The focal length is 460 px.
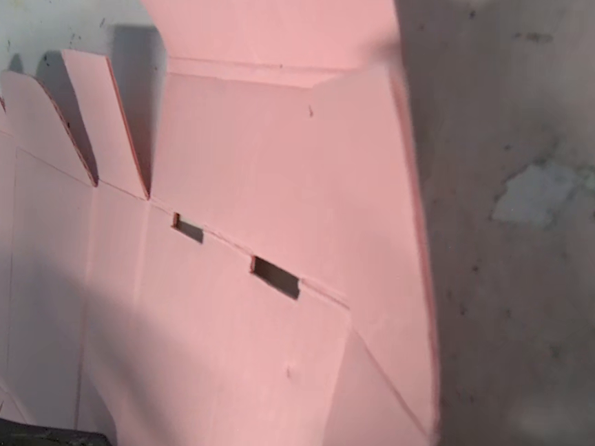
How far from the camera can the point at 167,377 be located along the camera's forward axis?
153 millimetres

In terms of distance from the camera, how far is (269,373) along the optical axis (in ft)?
0.382

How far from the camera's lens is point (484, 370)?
0.285ft

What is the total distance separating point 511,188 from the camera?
86 millimetres

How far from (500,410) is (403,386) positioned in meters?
0.019

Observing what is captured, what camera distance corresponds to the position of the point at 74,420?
0.699 feet

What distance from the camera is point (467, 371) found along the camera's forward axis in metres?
0.089

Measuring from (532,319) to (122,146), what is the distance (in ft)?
0.468

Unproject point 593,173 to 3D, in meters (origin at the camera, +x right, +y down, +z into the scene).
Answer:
(0.049, -0.007, 0.077)

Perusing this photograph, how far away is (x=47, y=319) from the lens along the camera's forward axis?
0.781 ft

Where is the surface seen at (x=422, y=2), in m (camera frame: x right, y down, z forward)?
(0.025, -0.040, 0.099)

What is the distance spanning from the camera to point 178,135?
0.501 feet

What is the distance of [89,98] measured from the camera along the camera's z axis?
0.609 ft

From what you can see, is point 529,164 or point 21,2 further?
point 21,2

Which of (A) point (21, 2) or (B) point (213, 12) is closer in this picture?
(B) point (213, 12)

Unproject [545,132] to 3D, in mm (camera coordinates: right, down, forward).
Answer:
(44, -14, 83)

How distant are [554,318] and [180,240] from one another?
0.108 metres

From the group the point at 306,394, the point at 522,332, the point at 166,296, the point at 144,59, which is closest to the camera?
the point at 522,332

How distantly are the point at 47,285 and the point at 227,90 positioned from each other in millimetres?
161

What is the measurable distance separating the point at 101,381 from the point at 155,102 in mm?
108

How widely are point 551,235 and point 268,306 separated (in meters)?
0.066

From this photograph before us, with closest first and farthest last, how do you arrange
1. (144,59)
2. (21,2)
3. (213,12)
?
1. (213,12)
2. (144,59)
3. (21,2)

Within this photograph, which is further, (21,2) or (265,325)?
(21,2)
